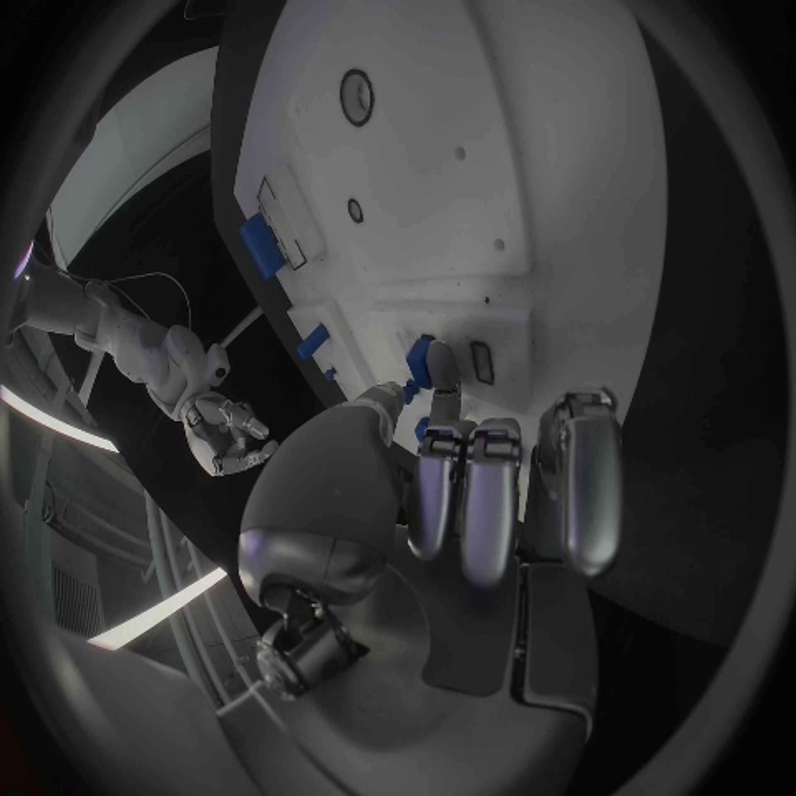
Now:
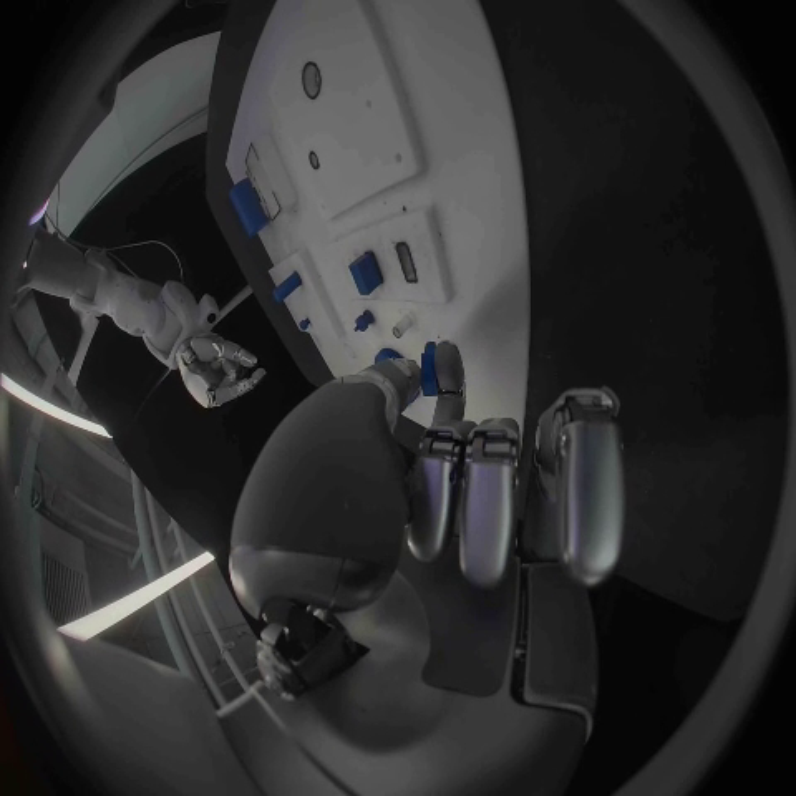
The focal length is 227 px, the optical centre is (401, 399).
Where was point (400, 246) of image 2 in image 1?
[477, 345]
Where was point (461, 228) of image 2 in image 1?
[563, 344]
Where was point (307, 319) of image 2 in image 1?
[333, 368]
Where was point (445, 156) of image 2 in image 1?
[563, 259]
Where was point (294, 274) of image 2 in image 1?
[320, 326]
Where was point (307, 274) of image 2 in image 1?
[336, 328]
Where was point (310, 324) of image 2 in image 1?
[337, 373]
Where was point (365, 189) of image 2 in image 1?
[436, 268]
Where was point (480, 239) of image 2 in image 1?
[583, 363]
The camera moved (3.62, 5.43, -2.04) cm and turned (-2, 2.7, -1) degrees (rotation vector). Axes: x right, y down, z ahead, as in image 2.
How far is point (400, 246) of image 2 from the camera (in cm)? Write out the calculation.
Match in image 1: (477, 345)
Lens distortion: too large to triangulate
Depth by eye: about 13.5 cm
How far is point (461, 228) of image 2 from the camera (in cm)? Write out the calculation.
Match in image 1: (563, 344)
Lens distortion: too large to triangulate
Depth by eye: about 10.9 cm
